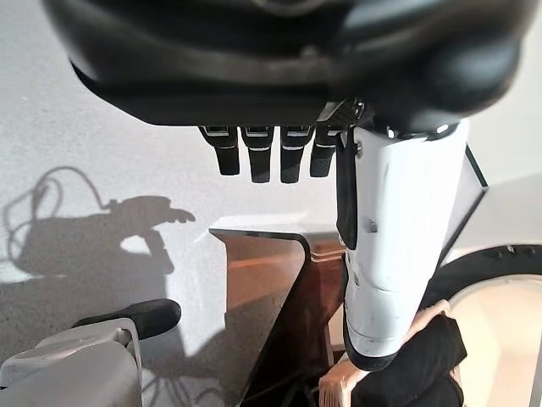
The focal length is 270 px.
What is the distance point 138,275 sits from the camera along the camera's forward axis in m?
0.523

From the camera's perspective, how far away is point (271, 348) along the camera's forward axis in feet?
1.320

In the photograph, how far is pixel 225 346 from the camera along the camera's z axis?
60.8 cm

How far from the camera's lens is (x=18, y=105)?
1.486 feet

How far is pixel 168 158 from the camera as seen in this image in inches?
22.65

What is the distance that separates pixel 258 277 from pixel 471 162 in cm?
147.0

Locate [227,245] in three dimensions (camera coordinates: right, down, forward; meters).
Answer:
(-0.120, 0.106, 0.634)

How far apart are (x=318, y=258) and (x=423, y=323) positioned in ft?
0.465

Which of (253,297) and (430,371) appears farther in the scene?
(253,297)

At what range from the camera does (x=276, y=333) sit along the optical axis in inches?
15.36

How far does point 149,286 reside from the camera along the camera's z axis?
20.95 inches

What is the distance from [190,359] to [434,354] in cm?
46.5

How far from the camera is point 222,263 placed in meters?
0.623

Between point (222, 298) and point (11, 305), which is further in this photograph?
point (222, 298)

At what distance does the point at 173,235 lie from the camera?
567 millimetres

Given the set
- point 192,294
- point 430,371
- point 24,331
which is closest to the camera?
point 430,371

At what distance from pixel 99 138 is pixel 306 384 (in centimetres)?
53.2

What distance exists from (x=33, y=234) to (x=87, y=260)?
0.295 ft

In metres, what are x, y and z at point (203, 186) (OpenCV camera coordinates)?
(-0.170, -0.029, 0.614)

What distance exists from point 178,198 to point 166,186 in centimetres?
3.5

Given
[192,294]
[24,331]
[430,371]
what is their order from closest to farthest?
1. [430,371]
2. [24,331]
3. [192,294]

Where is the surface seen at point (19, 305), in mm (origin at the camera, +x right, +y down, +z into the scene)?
(-407, 165, 422)

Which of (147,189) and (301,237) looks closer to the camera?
(301,237)
